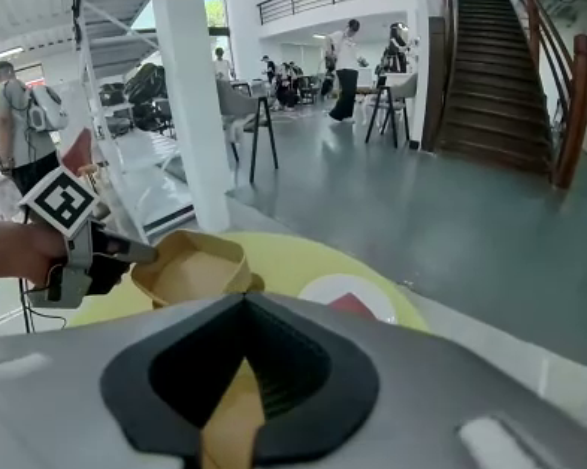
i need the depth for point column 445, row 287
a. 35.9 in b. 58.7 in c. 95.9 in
a. 35.9 in

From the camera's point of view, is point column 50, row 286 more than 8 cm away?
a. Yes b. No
a. Yes

